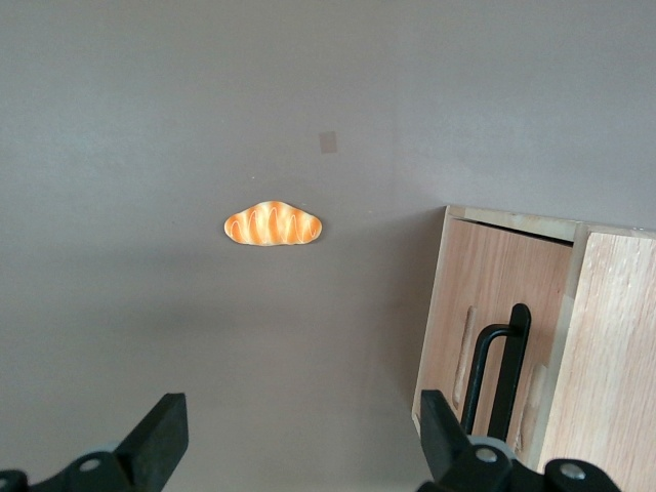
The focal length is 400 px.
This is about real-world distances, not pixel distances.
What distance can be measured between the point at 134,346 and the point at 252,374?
18.8 cm

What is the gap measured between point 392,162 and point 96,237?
1.486ft

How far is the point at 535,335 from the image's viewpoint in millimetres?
317

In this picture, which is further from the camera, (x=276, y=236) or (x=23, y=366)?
(x=23, y=366)

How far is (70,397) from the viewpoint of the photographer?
62.7cm

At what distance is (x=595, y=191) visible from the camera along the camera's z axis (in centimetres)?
58.9

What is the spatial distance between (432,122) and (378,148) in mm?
85

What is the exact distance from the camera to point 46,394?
62.6cm

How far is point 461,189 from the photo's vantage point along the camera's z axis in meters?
0.587

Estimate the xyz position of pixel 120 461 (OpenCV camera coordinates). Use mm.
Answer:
(-57, 57, 107)

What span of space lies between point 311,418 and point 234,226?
1.079 ft

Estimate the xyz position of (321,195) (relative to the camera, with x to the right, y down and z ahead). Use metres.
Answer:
(-0.015, -0.083, 0.586)

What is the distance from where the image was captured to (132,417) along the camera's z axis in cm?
63.2

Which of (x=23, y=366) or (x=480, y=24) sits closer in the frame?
(x=480, y=24)

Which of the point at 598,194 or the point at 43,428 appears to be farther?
the point at 43,428

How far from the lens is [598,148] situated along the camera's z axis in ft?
1.903

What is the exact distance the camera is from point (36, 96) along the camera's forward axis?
562 millimetres
